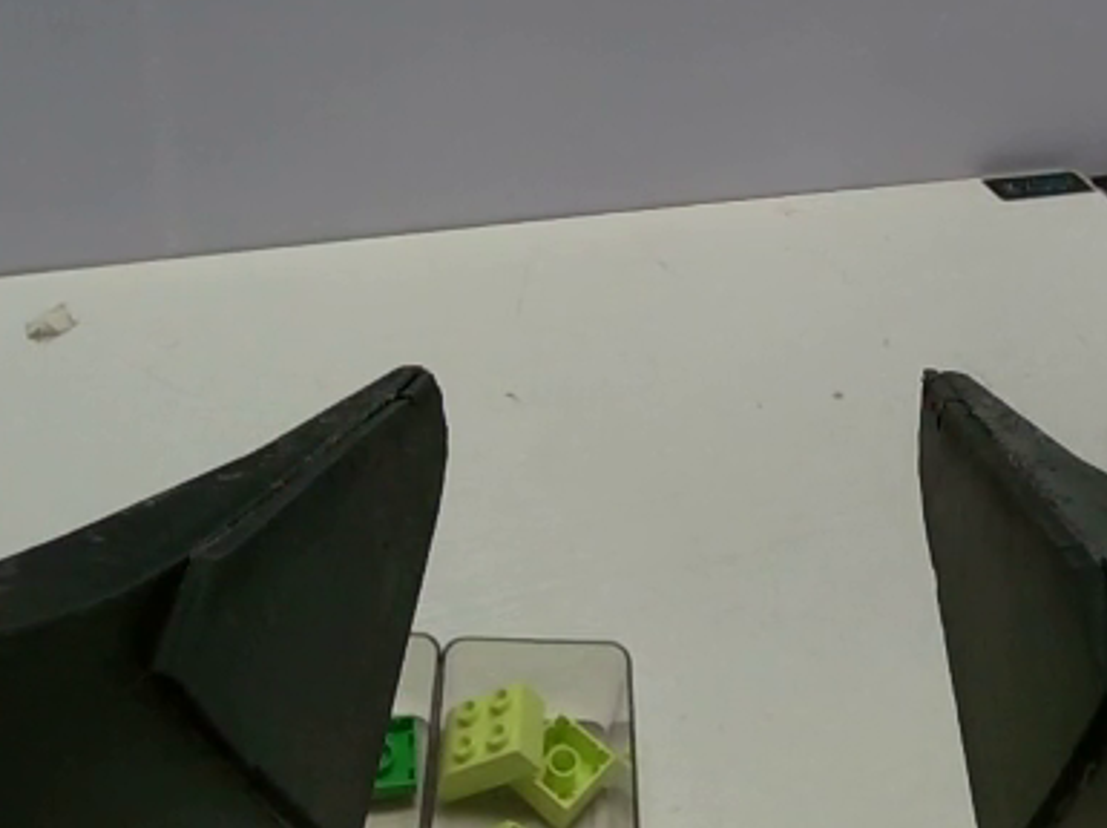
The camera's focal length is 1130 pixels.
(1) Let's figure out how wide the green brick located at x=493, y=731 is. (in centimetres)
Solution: 4 centimetres.
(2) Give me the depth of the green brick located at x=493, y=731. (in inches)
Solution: 18 inches.
